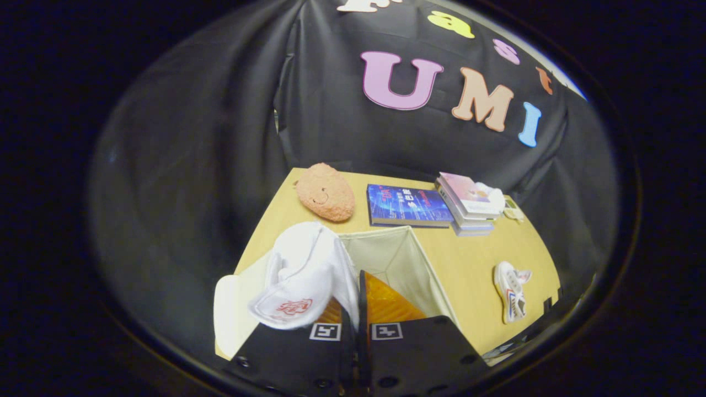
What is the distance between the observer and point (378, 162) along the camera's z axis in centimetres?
79.8

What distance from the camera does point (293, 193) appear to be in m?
0.559

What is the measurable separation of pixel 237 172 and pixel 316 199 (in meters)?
0.386

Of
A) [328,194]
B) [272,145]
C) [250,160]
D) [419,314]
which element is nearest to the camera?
[419,314]

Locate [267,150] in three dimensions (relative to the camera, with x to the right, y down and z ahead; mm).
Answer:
(-371, -259, 652)

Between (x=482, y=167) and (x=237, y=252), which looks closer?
(x=237, y=252)

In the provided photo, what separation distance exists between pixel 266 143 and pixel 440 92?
0.763 m

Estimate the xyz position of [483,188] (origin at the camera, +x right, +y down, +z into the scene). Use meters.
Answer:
(0.526, -0.081, 0.616)

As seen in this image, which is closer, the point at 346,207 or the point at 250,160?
the point at 346,207

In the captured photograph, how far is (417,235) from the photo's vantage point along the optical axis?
488mm

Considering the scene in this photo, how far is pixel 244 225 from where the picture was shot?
65.2 cm

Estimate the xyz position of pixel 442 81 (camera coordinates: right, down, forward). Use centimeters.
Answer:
(35.3, -58.8, 51.4)

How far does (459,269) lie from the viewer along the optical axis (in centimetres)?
39.8

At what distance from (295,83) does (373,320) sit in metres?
0.818

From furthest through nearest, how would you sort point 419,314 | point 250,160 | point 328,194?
point 250,160 > point 328,194 > point 419,314

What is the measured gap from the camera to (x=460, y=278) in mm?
374

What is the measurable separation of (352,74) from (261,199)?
71.0 centimetres

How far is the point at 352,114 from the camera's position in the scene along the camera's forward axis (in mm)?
649

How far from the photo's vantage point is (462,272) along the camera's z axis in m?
0.392

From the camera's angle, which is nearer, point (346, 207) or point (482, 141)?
point (346, 207)

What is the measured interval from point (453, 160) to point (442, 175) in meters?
0.223

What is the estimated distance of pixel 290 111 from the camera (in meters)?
0.619
